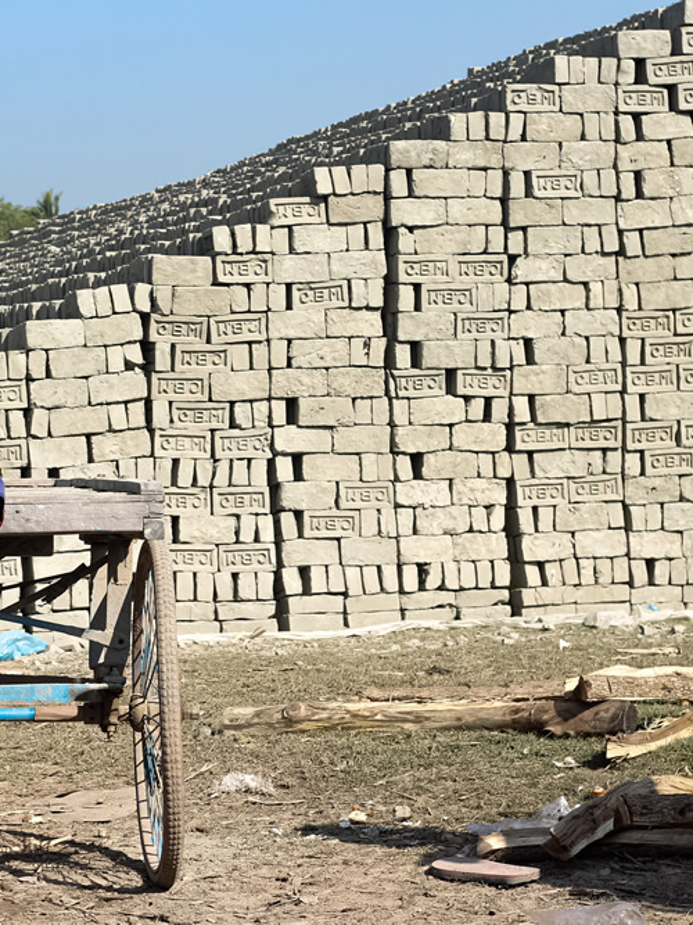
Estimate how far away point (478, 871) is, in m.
4.496
